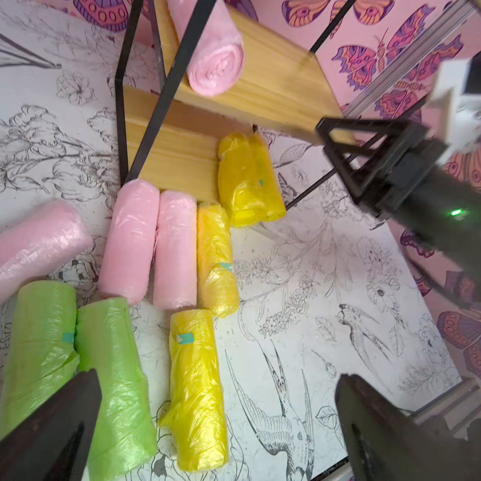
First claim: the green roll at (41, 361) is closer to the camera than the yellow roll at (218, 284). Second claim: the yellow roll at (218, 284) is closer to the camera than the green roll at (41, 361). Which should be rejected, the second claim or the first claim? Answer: the second claim
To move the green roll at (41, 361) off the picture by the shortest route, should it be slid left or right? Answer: left
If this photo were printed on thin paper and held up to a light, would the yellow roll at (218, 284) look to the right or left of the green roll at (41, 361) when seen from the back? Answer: left
